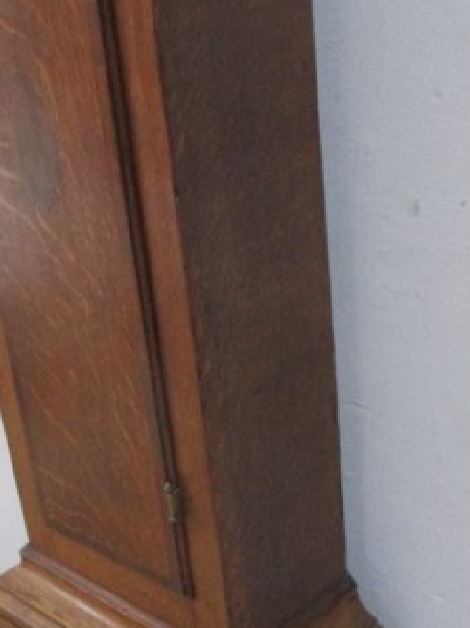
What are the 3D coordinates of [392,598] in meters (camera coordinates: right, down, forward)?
(0.18, 0.32, 1.17)

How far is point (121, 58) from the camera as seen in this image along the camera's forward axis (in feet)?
2.74

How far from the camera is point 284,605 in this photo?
105 centimetres

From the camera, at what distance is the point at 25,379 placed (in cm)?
110

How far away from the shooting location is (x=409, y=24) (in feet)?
3.07

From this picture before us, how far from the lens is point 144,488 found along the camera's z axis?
101cm

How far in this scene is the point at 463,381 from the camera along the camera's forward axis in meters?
1.02

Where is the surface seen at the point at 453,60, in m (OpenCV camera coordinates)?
(0.18, -0.21, 0.92)

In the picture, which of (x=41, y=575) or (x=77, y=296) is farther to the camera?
(x=41, y=575)

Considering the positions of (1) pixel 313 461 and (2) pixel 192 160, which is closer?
(2) pixel 192 160

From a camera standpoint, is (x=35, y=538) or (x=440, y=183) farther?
(x=35, y=538)

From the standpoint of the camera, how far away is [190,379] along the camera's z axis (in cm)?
91

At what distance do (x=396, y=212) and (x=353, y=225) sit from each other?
5 cm

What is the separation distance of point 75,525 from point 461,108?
23.0 inches

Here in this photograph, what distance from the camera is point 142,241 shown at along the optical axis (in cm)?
89

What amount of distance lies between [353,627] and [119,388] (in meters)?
0.39

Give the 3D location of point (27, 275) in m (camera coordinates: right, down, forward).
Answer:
(-0.20, -0.04, 1.03)

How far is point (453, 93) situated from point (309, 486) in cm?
40

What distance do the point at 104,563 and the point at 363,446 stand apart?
0.31 metres

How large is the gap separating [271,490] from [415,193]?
0.31 metres

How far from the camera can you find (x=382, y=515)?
1138 millimetres
